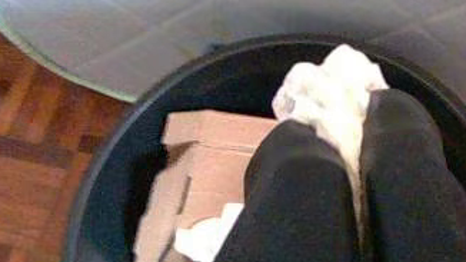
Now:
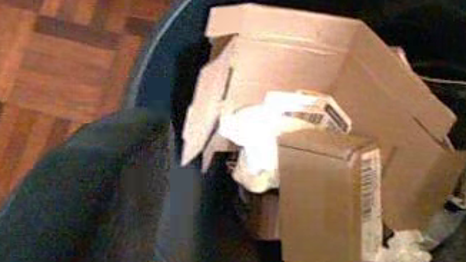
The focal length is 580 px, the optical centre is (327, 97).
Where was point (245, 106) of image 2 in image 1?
[202, 219]
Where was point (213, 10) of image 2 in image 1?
[171, 116]
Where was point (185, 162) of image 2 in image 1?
out of view
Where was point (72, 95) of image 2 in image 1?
[16, 218]
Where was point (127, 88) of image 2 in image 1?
[77, 195]
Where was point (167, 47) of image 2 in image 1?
[122, 154]
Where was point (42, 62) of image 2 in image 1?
out of view
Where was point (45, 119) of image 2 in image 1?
out of view
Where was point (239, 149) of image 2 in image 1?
out of view
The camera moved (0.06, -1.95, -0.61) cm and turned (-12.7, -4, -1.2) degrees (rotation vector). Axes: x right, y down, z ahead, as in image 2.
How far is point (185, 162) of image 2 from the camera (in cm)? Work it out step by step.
In image 1: out of view, so can't triangulate
Estimated depth ≈ 48.5 cm
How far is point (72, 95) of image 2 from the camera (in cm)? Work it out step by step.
In image 1: (16, 218)
Lens distortion: small
With the camera's turn undone = (16, 218) rotated by (12.7, 4, 1.2) degrees = (71, 80)
Disparity in y = 80 − 95 = -15 px
Pixels from centre = 80 − 97 = -17 px
Depth = (focal length × move down − pixels from centre × move ahead) / disparity = (580 × (-1.95) − (-17) × (-0.61)) / (-15) = (-1131 − 10.37) / (-15) = -1141.37 / (-15) = 76.1 cm
